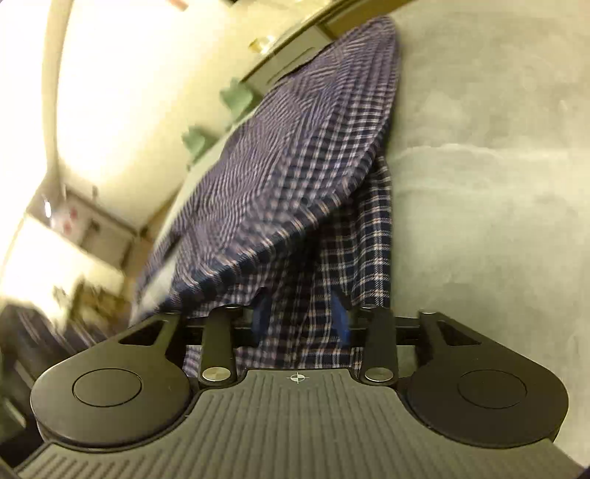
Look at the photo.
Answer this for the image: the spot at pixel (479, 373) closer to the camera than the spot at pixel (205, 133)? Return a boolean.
True

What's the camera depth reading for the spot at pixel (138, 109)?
Roughly 214.4cm

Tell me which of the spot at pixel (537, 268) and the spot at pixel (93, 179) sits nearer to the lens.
The spot at pixel (537, 268)

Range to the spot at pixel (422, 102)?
Roughly 24.7cm

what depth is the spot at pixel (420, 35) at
Roughly 34.2cm

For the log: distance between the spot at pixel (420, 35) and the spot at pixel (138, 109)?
Roughly 272.2cm

